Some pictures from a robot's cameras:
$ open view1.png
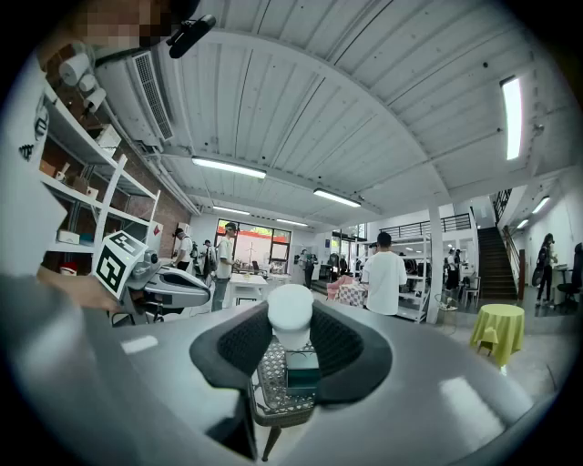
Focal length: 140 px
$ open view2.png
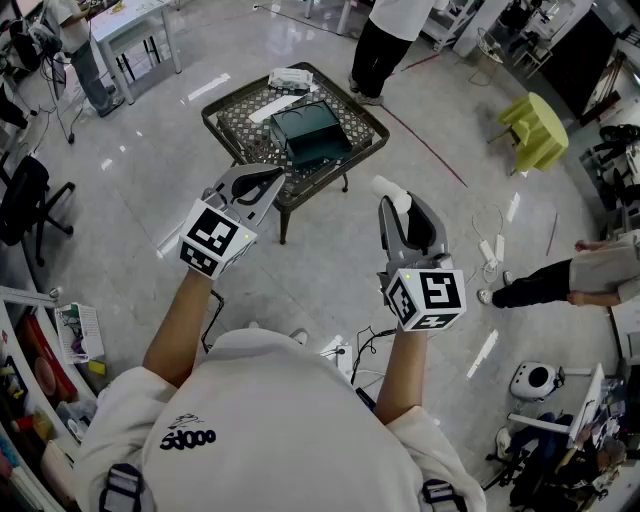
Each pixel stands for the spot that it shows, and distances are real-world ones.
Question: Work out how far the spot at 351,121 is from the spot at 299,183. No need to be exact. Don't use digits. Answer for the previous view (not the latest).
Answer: One hundred forty-four centimetres.

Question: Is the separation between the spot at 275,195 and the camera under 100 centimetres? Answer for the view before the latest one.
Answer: No.

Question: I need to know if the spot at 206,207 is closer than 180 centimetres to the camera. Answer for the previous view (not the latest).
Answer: No.

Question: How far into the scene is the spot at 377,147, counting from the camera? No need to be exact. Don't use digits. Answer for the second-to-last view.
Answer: One hundred sixty centimetres.

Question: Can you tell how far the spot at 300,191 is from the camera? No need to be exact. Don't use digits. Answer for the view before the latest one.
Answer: Three hundred twenty-seven centimetres.

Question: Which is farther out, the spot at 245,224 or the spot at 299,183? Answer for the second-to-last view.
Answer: The spot at 245,224.

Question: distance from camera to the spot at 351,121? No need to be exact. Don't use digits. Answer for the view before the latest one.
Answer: One hundred thirty centimetres.

